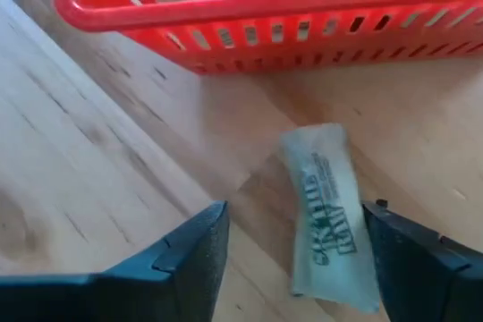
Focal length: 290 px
Q1. Assuming the small square red plastic bin at pixel (222,36) stays put, should the packet at pixel (333,263) be carried down or up in the picture to reach it?
A1. up

Q2. In comparison with the packet at pixel (333,263), is the small square red plastic bin at pixel (222,36) positioned left or right in the photo?
A2. left

